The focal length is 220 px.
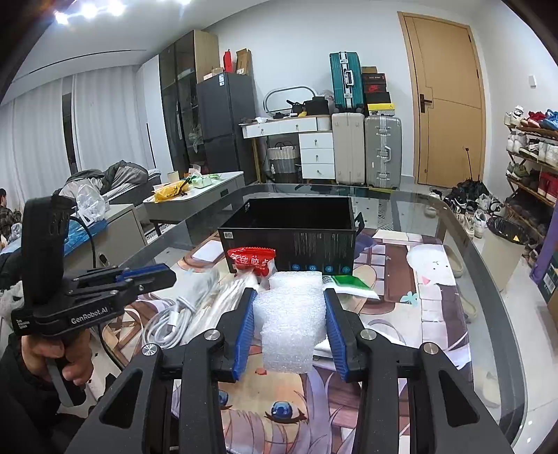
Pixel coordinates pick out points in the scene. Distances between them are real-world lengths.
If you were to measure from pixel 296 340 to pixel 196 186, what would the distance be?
1363mm

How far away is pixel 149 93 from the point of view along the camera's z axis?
2.145 metres

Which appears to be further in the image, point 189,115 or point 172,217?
point 189,115

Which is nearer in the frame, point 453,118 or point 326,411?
point 326,411

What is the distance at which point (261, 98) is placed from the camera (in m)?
2.220

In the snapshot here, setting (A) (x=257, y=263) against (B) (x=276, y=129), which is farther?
(B) (x=276, y=129)

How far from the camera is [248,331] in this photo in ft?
0.301

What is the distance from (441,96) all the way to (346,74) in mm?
1129

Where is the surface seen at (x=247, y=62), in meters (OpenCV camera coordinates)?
(-0.537, -2.269, 1.965)

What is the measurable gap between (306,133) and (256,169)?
81.7 cm

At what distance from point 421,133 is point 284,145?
162.7 centimetres

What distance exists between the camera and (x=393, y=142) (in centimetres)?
160.3

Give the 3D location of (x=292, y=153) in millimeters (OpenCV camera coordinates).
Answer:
(28, -933, 2121)

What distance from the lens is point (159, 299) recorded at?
0.263m

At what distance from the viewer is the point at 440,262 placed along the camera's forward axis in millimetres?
277

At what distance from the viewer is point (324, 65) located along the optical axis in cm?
176.3

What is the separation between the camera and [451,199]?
4.807 ft

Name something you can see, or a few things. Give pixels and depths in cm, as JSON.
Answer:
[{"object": "foam roll", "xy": [291, 322], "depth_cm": 9.5}]
